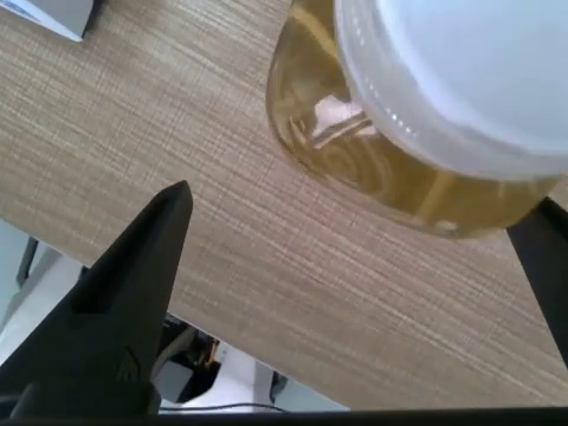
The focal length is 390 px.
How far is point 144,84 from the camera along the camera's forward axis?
221mm

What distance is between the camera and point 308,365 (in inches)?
8.98

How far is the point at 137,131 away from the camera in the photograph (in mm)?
223

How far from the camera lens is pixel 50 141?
0.749 ft

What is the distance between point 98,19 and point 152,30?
3.0 centimetres

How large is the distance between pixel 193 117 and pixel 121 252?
0.477 ft

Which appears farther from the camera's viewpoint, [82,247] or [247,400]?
[247,400]

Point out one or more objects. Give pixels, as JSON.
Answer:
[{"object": "bottle", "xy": [443, 120]}]

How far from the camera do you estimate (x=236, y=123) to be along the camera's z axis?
218mm

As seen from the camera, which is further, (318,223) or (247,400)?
(247,400)

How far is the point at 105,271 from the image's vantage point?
8.5 centimetres

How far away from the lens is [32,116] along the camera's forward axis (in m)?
0.229

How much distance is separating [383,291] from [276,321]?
65 millimetres

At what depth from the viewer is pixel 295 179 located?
217mm

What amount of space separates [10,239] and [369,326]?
1240 millimetres

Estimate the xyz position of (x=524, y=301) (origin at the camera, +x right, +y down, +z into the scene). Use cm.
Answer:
(14.1, 5.2, 21.5)

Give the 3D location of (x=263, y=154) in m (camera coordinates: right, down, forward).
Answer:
(-0.011, -0.033, 0.218)
